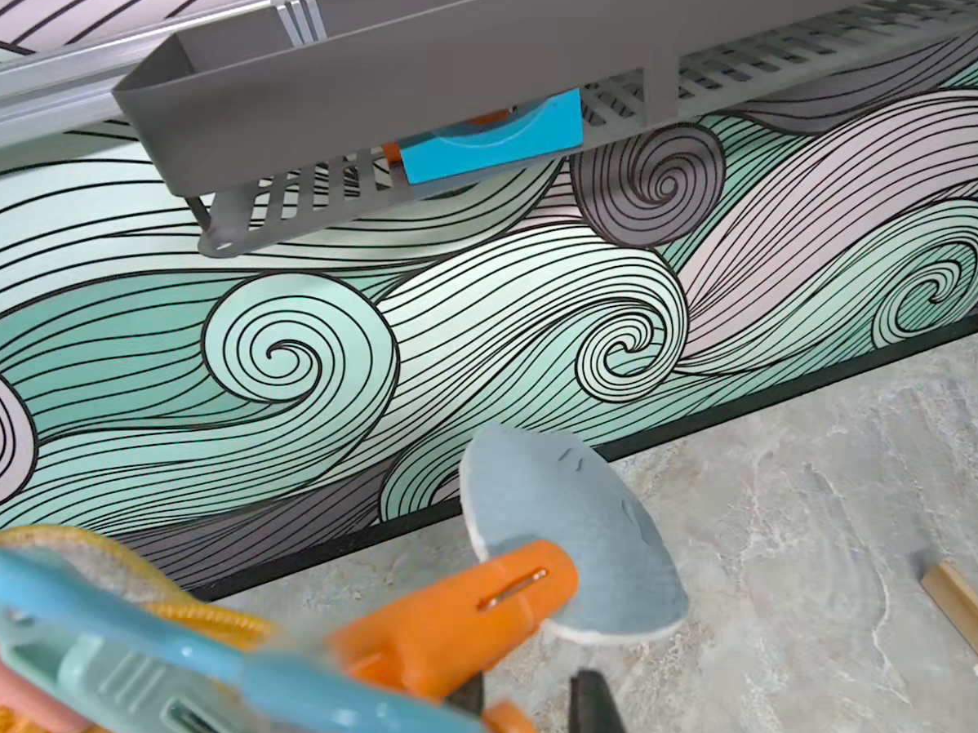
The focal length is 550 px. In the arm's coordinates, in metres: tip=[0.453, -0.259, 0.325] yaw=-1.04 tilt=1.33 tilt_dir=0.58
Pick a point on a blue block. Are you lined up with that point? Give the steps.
Blue block: pixel (495, 140)
Spot straight below the gripper: below the picture
Offset right in the picture ~ -0.007 m
Offset up in the picture ~ 0.193 m
Picture right, in the arm's axes = (cos(yaw), sin(yaw)) = (cos(-1.04), sin(-1.04)) = (0.506, -0.862)
Picture up, in the arm's axes = (-sin(yaw), cos(yaw)) = (0.862, 0.506)
Move = offset right * picture right + offset up * picture up = -0.007 * (0.506, -0.862) + 0.193 * (0.862, 0.506) = (0.163, 0.104) m
Goal = tip + move = (0.453, -0.259) + (0.163, 0.104) = (0.616, -0.155) m
Length of the move = sqrt(0.163**2 + 0.104**2) = 0.193 m
Lined up (within 0.02 m)? 0.193 >= 0.02, so no
